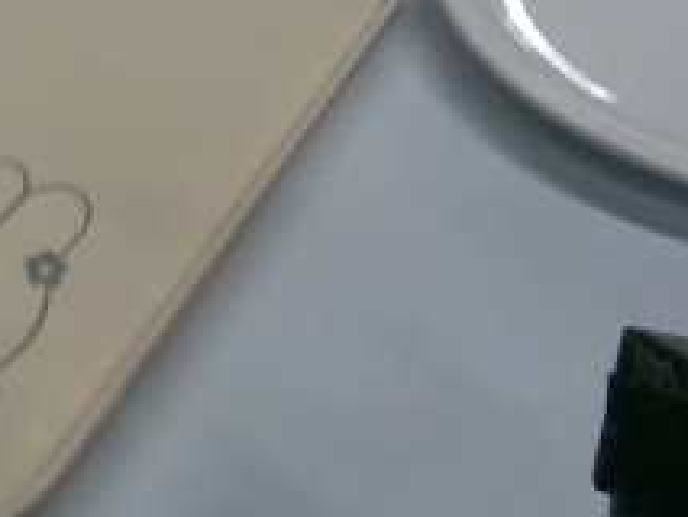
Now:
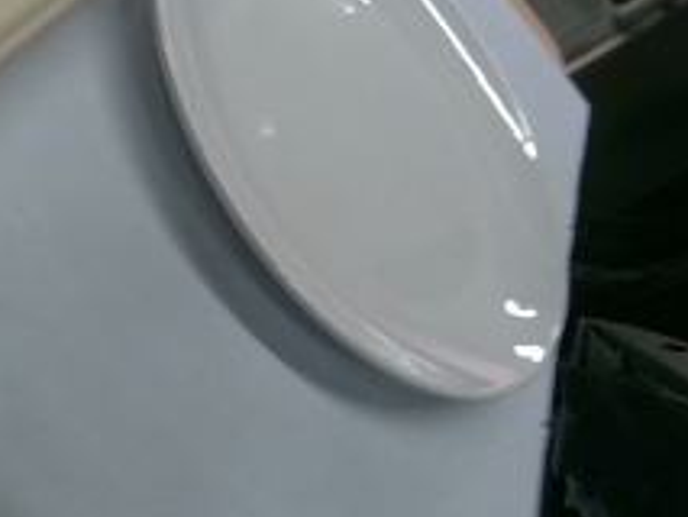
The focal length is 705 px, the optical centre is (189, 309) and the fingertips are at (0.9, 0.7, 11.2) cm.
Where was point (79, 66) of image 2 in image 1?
[401, 75]
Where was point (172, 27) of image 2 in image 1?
[468, 12]
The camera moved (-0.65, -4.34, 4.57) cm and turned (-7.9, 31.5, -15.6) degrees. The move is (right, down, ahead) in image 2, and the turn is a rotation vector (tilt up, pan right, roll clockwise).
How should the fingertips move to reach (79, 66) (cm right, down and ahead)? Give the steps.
Match in image 1: (401, 75)
Lens distortion: small
Without the rotation = (401, 75) rotated by (7.9, -31.5, 15.6) degrees = (79, -15)
Shift in y = -15 - 66 = -81 px
Pixels from centre = -15 - 309 = -324 px
Depth = (focal length × move down - pixels from centre × move ahead) / shift = (705 × (-4.34) - (-324) × 4.57) / (-81) = (-3059.7 - (-1480.68)) / (-81) = -1579.02 / (-81) = 19.5 cm
Right of the camera = (x - centre x) × depth / focal length = (79 - 189) × 19.5 / 705 = -3.0 cm
Down from the camera = (y - centre y) × depth / focal length = (66 - 309) × 19.5 / 705 = -6.7 cm
From the fingertips = (right, down, depth) - fingertips = (-3.0, -6.7, 19.5) - (0.9, 0.7, 11.2) = (-3.9, -7.4, 8.3) cm
Would closing now pinch that exact spot? no
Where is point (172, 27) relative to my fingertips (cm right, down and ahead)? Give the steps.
Match in image 1: (468, 12)
Lens distortion: small
Without the rotation = (468, 12) rotated by (7.9, -31.5, 15.6) degrees = (155, -45)
Shift in y = -45 - 27 = -72 px
Pixels from centre = -45 - 309 = -354 px
Depth = (focal length × move down - pixels from centre × move ahead) / shift = (705 × (-4.34) - (-354) × 4.57) / (-72) = (-3059.7 - (-1617.78)) / (-72) = -1441.92 / (-72) = 20.0 cm
Right of the camera = (x - centre x) × depth / focal length = (172 - 189) × 20.0 / 705 = -0.5 cm
Down from the camera = (y - centre y) × depth / focal length = (27 - 309) × 20.0 / 705 = -8.0 cm
From the fingertips = (right, down, depth) - fingertips = (-0.5, -8.0, 20.0) - (0.9, 0.7, 11.2) = (-1.4, -8.7, 8.8) cm
Would closing now pinch that exact spot? no
